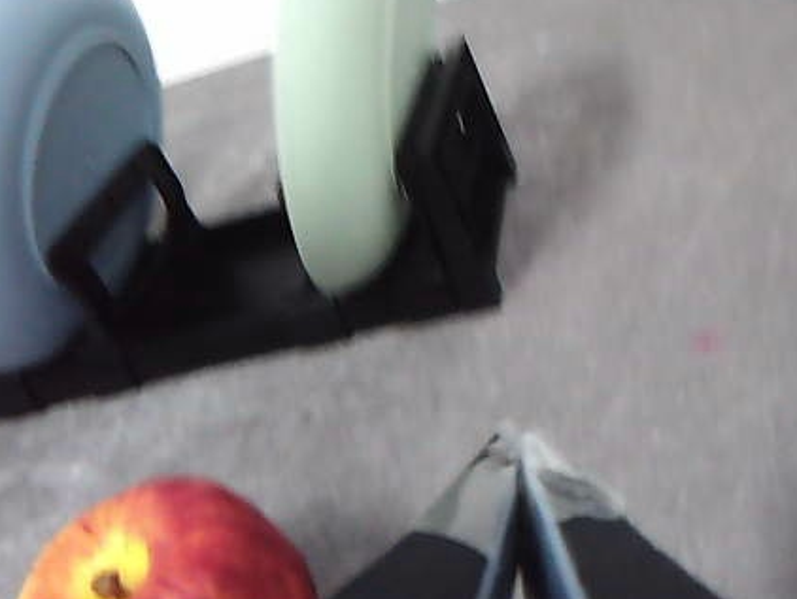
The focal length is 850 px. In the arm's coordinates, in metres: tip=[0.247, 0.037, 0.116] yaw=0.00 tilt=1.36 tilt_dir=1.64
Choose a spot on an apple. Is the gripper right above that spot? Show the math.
Apple: pixel (176, 545)
Going straight down, the gripper lands: below the picture
Offset right in the picture: about -0.107 m
Offset up in the picture: about 0.047 m
Picture right, in the arm's axes = (cos(yaw), sin(yaw)) = (cos(0.00), sin(0.00)) = (1.000, 0.000)
Picture up, in the arm's axes = (-sin(yaw), cos(yaw)) = (0.000, 1.000)
Move = offset right * picture right + offset up * picture up = -0.107 * (1.000, 0.000) + 0.047 * (0.000, 1.000) = (-0.107, 0.047) m
Goal = tip + move = (0.247, 0.037) + (-0.107, 0.047) = (0.140, 0.084) m
Distance to move = sqrt((-0.107)^2 + 0.047^2) = 0.117 m
Lined up (within 0.02 m)? 0.117 >= 0.02, so no
